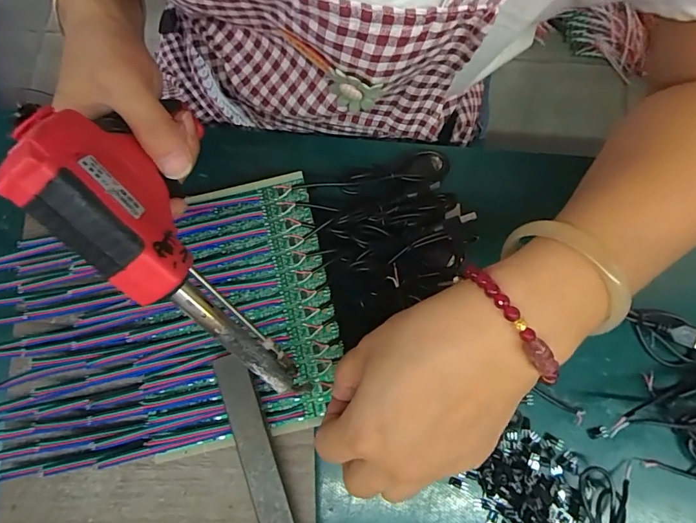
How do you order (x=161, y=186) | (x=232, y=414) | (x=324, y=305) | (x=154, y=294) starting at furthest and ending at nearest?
(x=324, y=305)
(x=232, y=414)
(x=161, y=186)
(x=154, y=294)

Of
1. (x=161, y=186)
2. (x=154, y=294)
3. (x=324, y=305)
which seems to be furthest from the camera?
(x=324, y=305)

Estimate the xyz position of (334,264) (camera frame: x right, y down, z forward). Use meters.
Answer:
(-0.010, 0.002, 0.280)

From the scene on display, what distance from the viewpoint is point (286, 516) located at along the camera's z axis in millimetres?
239

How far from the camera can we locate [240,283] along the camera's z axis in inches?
10.92

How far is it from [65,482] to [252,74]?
0.970 feet

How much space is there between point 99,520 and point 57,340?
0.114 metres

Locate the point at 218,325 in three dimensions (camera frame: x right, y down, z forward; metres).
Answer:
(-0.066, 0.032, 0.209)

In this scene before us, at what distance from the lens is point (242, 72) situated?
29.6 centimetres

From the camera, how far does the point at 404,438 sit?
0.187m

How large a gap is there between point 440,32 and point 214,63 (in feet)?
0.601

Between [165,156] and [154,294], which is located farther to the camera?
[165,156]

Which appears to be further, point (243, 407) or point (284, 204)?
point (284, 204)

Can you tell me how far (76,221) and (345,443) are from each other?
0.506 ft

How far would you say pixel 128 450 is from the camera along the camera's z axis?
247mm

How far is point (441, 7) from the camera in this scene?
0.641 feet

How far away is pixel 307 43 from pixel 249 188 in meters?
0.100

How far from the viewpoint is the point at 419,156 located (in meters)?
0.313

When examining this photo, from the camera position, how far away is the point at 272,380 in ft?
0.749

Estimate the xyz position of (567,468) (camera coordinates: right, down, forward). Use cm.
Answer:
(14.6, 13.8, 29.2)

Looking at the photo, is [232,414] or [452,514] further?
[452,514]

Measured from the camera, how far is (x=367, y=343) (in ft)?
0.722

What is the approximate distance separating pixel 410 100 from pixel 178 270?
19.6cm
